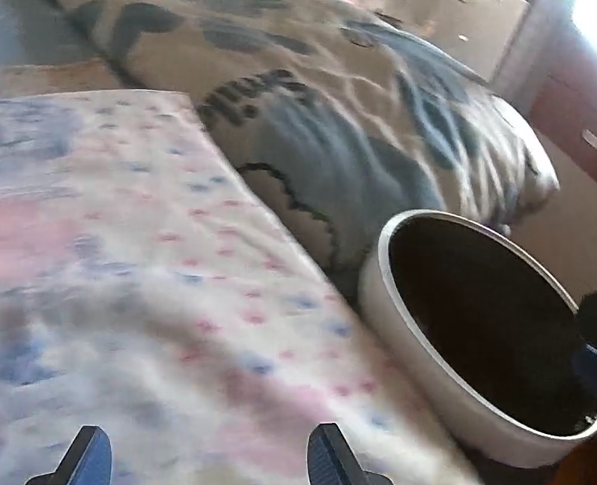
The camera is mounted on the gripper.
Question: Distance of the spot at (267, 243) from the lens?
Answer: 268 millimetres

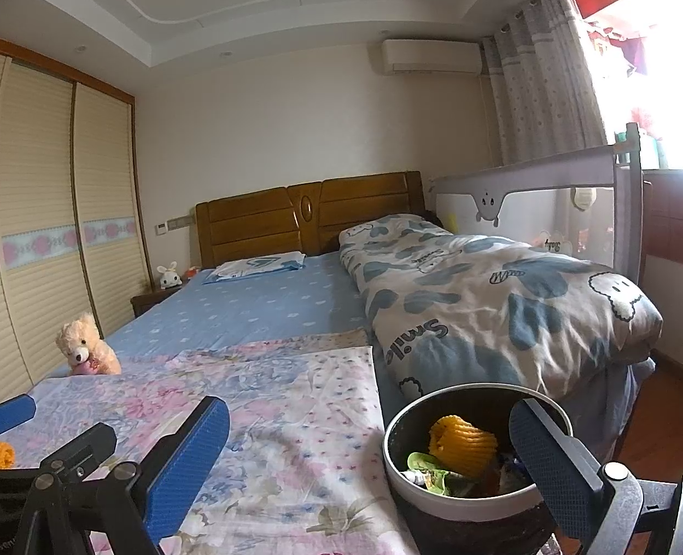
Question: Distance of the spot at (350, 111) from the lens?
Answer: 2429 millimetres

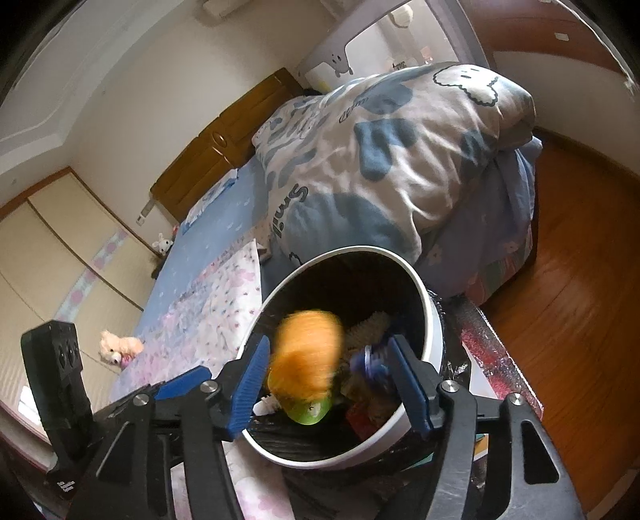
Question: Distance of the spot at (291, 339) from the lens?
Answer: 219 millimetres

